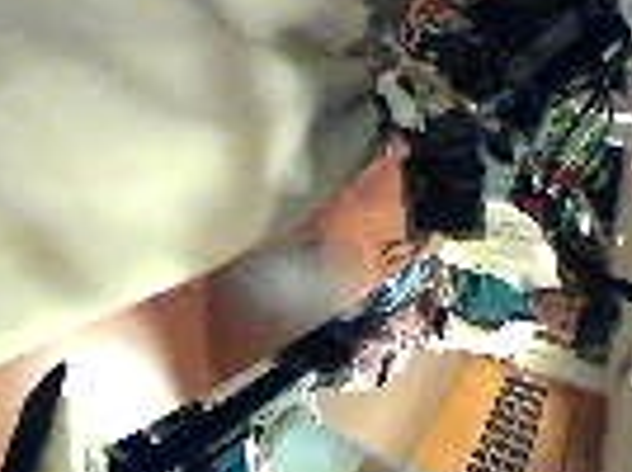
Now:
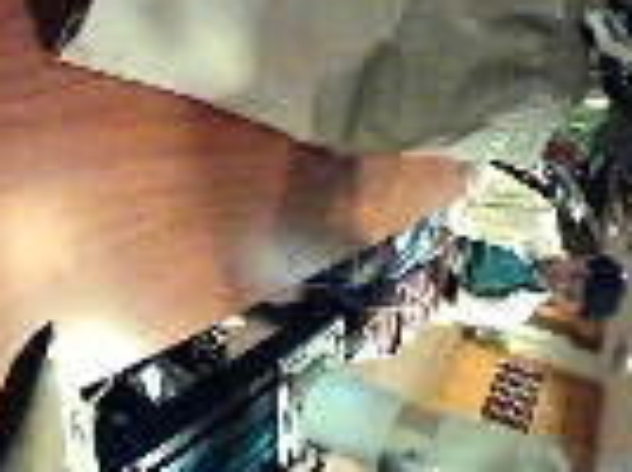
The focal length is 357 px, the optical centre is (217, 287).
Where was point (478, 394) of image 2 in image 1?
[482, 409]
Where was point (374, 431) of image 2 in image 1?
out of view
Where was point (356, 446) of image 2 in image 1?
out of view
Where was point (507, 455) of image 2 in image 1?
out of view
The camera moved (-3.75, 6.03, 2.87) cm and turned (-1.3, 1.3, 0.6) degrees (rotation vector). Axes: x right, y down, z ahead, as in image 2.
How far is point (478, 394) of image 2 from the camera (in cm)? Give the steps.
Match in image 1: (482, 409)
Lens distortion: too large to triangulate
Depth by eye: about 420.3 cm
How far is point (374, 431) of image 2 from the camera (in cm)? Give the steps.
Match in image 1: out of view, so can't triangulate
Depth by eye: about 33.2 cm
